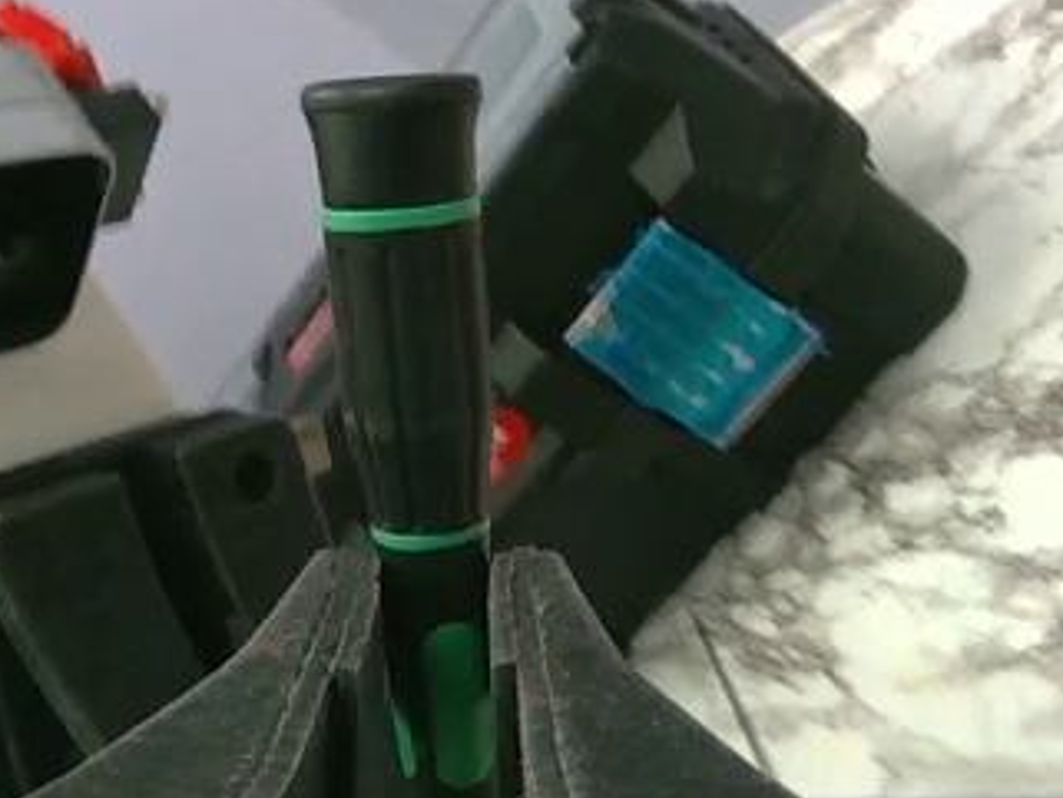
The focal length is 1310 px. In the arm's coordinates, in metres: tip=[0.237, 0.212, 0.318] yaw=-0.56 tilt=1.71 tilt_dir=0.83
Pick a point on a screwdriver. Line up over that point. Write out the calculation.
Screwdriver: pixel (392, 134)
Where the gripper would land: (445, 586)
Error right in the image ~ 0.036 m (measured in the arm's xy plane; from this camera angle, the point appears left of the landing spot)
Error up in the image ~ 0.016 m
Image right, in the arm's axes = (cos(yaw), sin(yaw)) = (cos(-0.56), sin(-0.56)) = (0.847, -0.531)
Image up, in the arm's axes = (-sin(yaw), cos(yaw)) = (0.531, 0.847)
Move = error right * image right + error up * image up = 0.036 * (0.847, -0.531) + 0.016 * (0.531, 0.847) = (0.039, -0.006) m
Target = tip + move = (0.237, 0.212) + (0.039, -0.006) = (0.276, 0.206) m
Length of the move = sqrt(0.039**2 + (-0.006)**2) = 0.039 m
Lined up before the move (within 0.02 m)? 0.039 >= 0.02, so no
